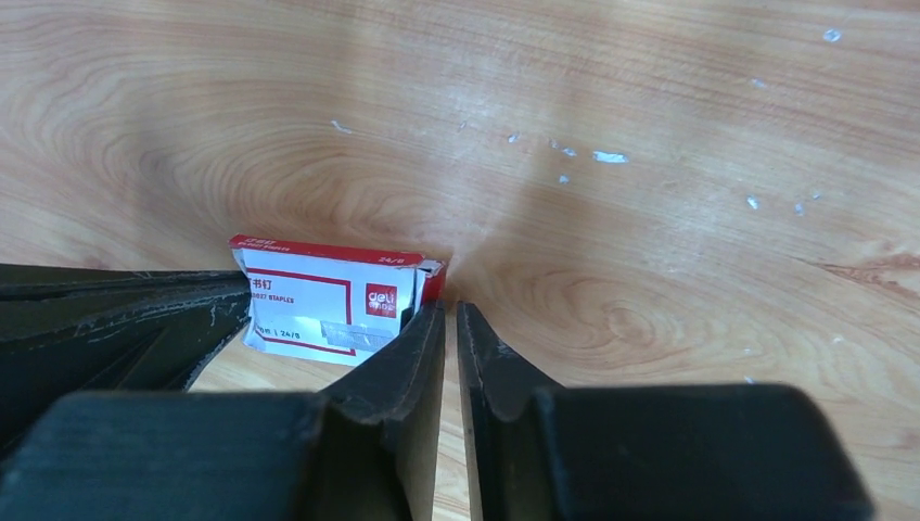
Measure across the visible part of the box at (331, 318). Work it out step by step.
Real size ≈ 4.0 cm
Edges: (327, 361), (339, 247)
Size in pixels = sqrt((339 - 327)^2 + (361 - 247)^2) = 115 px
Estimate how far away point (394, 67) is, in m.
0.13
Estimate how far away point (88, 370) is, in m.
0.12
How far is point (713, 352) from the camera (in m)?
0.14
